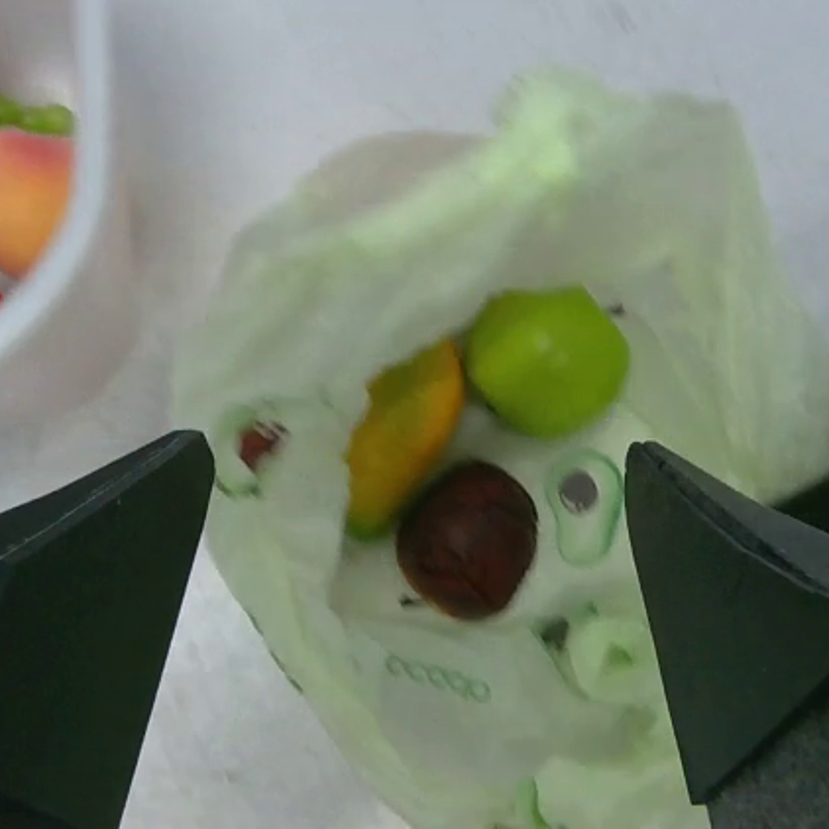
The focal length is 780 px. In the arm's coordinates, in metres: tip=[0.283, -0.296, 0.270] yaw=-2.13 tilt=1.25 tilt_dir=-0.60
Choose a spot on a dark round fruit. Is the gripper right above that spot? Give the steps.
Dark round fruit: pixel (466, 539)
Where the gripper would land: (376, 574)
Error right in the image ≈ 0.038 m
Error up in the image ≈ 0.012 m
Image right, in the arm's axes = (cos(yaw), sin(yaw)) = (cos(-2.13), sin(-2.13)) = (-0.531, -0.848)
Image up, in the arm's axes = (-sin(yaw), cos(yaw)) = (0.848, -0.531)
Move = error right × image right + error up × image up = 0.038 × (-0.531, -0.848) + 0.012 × (0.848, -0.531) = (-0.010, -0.039) m
Target = tip + move = (0.283, -0.296) + (-0.010, -0.039) = (0.273, -0.335) m
Distance to move = √((-0.010)² + (-0.039)²) = 0.040 m
Lined up (within 0.02 m)? 0.040 ≥ 0.02, so no
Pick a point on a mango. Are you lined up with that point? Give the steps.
Mango: pixel (401, 431)
Where the gripper would land: (376, 574)
Error right in the image ≈ 0.007 m
Error up in the image ≈ 0.058 m
Image right, in the arm's axes = (cos(yaw), sin(yaw)) = (cos(-2.13), sin(-2.13)) = (-0.531, -0.848)
Image up, in the arm's axes = (-sin(yaw), cos(yaw)) = (0.848, -0.531)
Move = error right × image right + error up × image up = 0.007 × (-0.531, -0.848) + 0.058 × (0.848, -0.531) = (0.045, -0.037) m
Target = tip + move = (0.283, -0.296) + (0.045, -0.037) = (0.328, -0.333) m
Distance to move = √(0.045² + (-0.037)²) = 0.058 m
Lined up (within 0.02 m)? 0.058 ≥ 0.02, so no
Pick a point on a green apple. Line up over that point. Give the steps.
Green apple: pixel (549, 358)
Where the gripper would land: (376, 574)
Error right in the image ≈ 0.072 m
Error up in the image ≈ 0.090 m
Image right, in the arm's axes = (cos(yaw), sin(yaw)) = (cos(-2.13), sin(-2.13)) = (-0.531, -0.848)
Image up, in the arm's axes = (-sin(yaw), cos(yaw)) = (0.848, -0.531)
Move = error right × image right + error up × image up = 0.072 × (-0.531, -0.848) + 0.090 × (0.848, -0.531) = (0.038, -0.109) m
Target = tip + move = (0.283, -0.296) + (0.038, -0.109) = (0.321, -0.405) m
Distance to move = √(0.038² + (-0.109)²) = 0.115 m
Lined up before the move (within 0.02 m)? 0.115 ≥ 0.02, so no
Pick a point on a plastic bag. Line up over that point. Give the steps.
Plastic bag: pixel (680, 279)
Where the gripper would land: (376, 574)
Error right in the image ≈ 0.124 m
Error up in the image ≈ 0.117 m
Image right, in the arm's axes = (cos(yaw), sin(yaw)) = (cos(-2.13), sin(-2.13)) = (-0.531, -0.848)
Image up, in the arm's axes = (-sin(yaw), cos(yaw)) = (0.848, -0.531)
Move = error right × image right + error up × image up = 0.124 × (-0.531, -0.848) + 0.117 × (0.848, -0.531) = (0.033, -0.167) m
Target = tip + move = (0.283, -0.296) + (0.033, -0.167) = (0.316, -0.463) m
Distance to move = √(0.033² + (-0.167)²) = 0.170 m
Lined up before the move (within 0.02 m)? 0.170 ≥ 0.02, so no
